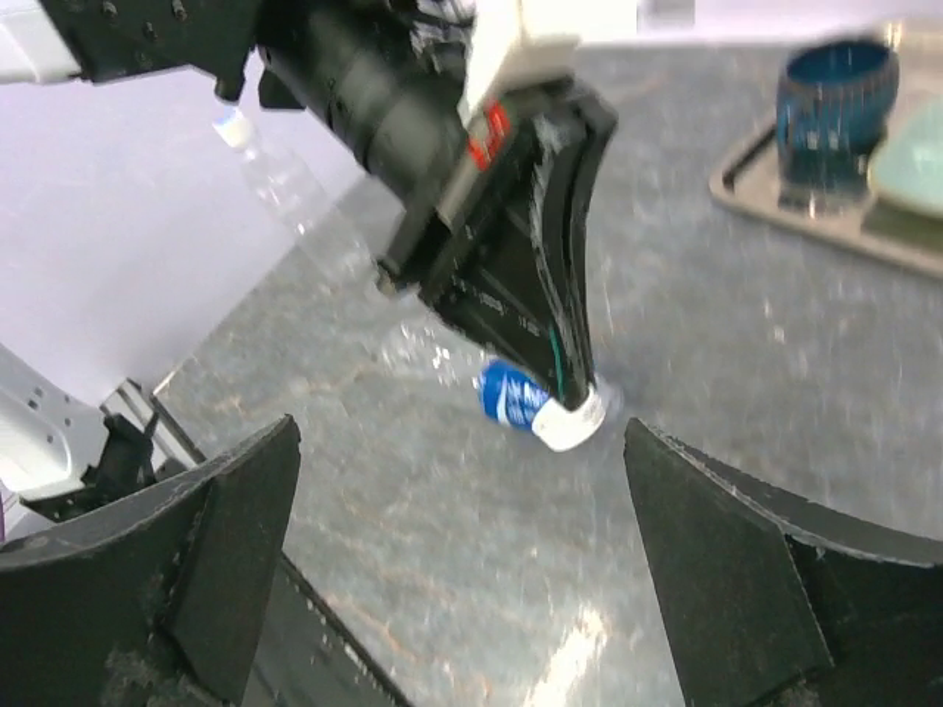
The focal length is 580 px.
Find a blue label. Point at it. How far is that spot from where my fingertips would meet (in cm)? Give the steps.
Where the fingertips would meet: pixel (461, 435), depth ≈ 14.9 cm
Blue label: pixel (512, 398), depth ≈ 41.0 cm
Forward = object depth − fingertip depth = 41.0 − 14.9 = 26.1 cm
Right of the fingertips ≈ 3.3 cm
Down from the fingertips ≈ 1.0 cm
Straight-line distance = √(forward² + right² + down²) = √(26.1² + 3.3² + 1.0²) = 26.3 cm
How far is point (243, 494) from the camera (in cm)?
11.2
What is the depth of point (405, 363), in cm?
55.3
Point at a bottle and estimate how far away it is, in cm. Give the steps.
Pixel: (276, 173)
Opposite edges: (227, 112), (358, 275)
Apparent size = √((358 − 227)² + (275 − 112)²) = 209 px
Real size ≈ 21.5 cm
Depth = focal length × real size ÷ apparent size = 580 × 21.5 ÷ 209 = 59.7 cm
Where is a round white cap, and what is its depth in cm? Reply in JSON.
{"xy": [233, 128], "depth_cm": 54.0}
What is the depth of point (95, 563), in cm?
6.8
